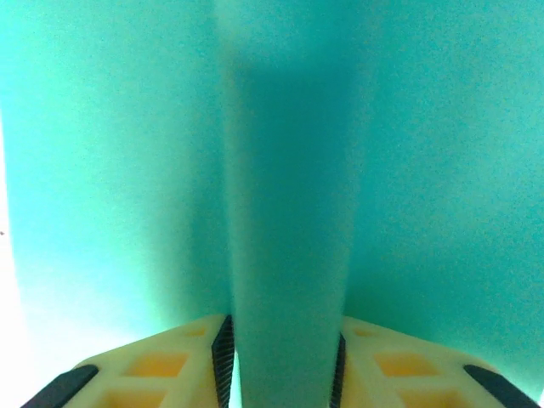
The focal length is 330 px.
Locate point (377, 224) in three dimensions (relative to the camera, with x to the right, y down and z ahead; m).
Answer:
(0.026, 0.004, 0.082)

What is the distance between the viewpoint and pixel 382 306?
9.0 centimetres

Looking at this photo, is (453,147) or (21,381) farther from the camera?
(21,381)

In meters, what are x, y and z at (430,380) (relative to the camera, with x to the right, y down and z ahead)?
(0.028, 0.030, 0.058)

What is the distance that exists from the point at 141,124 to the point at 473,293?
3.71 inches

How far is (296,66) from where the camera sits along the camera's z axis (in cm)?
6.9

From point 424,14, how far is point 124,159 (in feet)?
0.24

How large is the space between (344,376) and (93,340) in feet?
0.25

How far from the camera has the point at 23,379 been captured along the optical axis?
10.7cm

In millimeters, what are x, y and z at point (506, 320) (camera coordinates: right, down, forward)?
(64, 31, 90)

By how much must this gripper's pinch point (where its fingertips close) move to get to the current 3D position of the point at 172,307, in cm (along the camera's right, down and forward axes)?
(-3.0, -0.6, 0.1)

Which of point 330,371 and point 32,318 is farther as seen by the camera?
point 32,318

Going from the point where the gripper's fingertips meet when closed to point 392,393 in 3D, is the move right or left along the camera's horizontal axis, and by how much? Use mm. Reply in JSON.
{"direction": "right", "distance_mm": 18}

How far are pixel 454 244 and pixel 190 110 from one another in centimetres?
7.2

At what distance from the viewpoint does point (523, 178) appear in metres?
0.08

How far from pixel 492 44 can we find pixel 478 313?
0.07 metres

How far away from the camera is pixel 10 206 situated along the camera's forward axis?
8.5 cm

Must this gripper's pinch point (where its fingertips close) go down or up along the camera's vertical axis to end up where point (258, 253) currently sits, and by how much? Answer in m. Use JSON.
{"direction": "up", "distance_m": 0.023}

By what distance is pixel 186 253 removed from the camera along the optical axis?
8.8cm

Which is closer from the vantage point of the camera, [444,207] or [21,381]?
[444,207]

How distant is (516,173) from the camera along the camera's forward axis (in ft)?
0.25

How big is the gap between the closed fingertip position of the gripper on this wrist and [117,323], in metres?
0.05

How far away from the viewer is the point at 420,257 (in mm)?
85

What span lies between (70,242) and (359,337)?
0.08m

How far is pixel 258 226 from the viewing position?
3.15 inches
